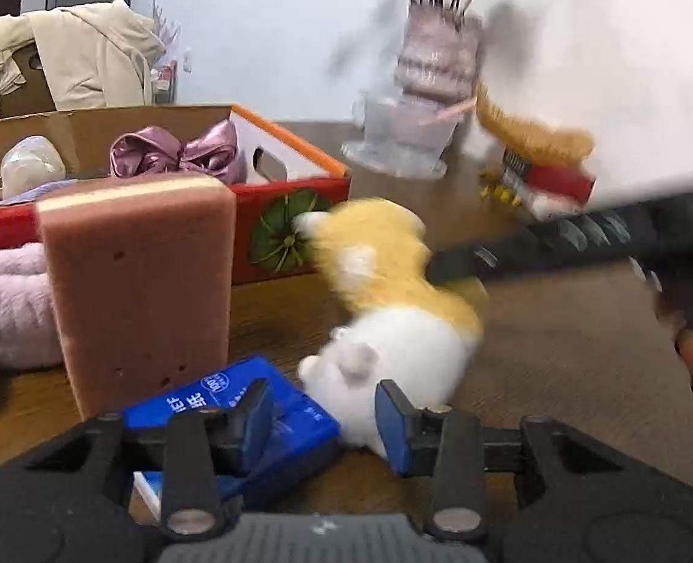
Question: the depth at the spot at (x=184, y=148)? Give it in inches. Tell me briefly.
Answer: Approximately 15.1 inches.

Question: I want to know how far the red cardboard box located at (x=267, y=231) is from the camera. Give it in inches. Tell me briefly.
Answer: Close to 10.5 inches.

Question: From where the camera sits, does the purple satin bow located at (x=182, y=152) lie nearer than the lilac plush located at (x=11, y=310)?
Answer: no

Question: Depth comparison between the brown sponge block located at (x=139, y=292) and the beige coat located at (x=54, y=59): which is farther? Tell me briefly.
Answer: The farther one is the beige coat.

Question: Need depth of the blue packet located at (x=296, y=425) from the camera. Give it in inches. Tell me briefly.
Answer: Its depth is about 6.3 inches.

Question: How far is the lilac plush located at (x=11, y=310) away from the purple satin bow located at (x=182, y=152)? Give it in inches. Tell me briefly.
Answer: About 10.3 inches.

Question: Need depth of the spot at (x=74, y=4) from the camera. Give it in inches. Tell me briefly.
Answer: 80.9 inches from the camera.

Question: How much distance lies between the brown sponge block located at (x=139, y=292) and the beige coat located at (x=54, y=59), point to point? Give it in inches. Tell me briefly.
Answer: Somewhere around 40.6 inches.

